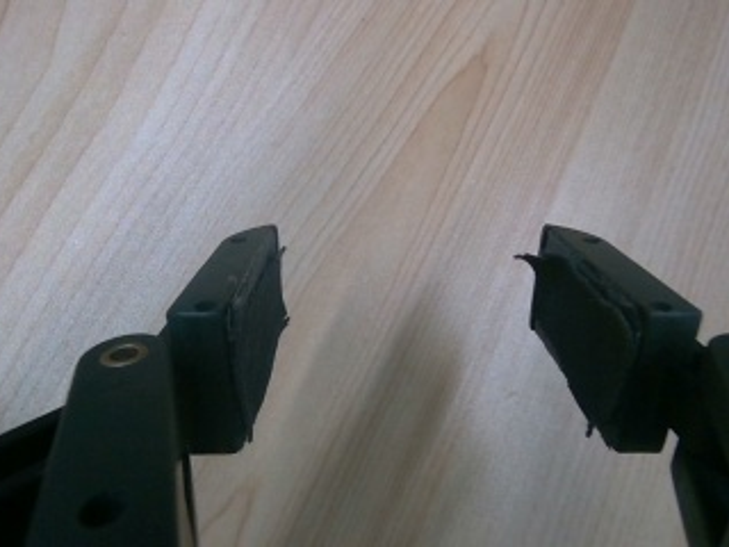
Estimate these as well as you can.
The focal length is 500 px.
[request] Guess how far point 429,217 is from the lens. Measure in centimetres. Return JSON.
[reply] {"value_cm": 14.2}
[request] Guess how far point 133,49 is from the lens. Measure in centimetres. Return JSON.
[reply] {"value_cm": 14.8}
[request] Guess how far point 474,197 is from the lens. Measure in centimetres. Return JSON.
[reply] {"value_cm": 14.5}
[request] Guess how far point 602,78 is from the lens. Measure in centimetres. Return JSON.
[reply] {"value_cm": 16.0}
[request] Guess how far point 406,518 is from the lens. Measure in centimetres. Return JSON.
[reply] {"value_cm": 12.2}
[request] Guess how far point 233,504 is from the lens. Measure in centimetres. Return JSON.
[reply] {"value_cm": 12.0}
